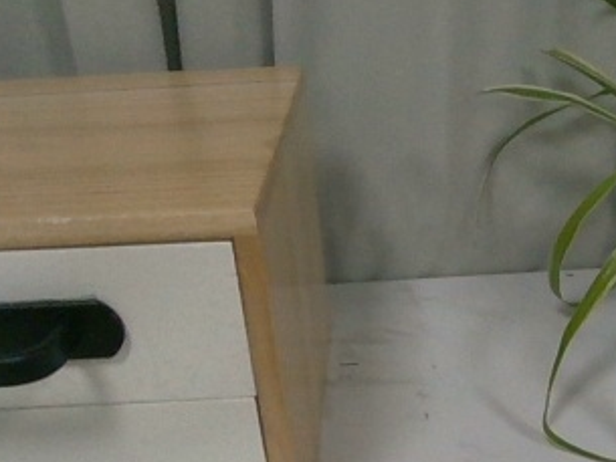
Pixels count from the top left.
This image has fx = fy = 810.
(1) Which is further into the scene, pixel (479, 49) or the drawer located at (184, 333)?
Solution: Pixel (479, 49)
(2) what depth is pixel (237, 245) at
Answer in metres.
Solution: 0.337 metres
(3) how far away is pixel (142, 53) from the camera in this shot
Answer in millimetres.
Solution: 616 millimetres
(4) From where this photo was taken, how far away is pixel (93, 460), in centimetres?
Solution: 39.4 centimetres
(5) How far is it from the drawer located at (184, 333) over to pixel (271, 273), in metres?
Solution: 0.046 metres
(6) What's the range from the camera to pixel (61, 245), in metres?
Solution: 0.343 metres
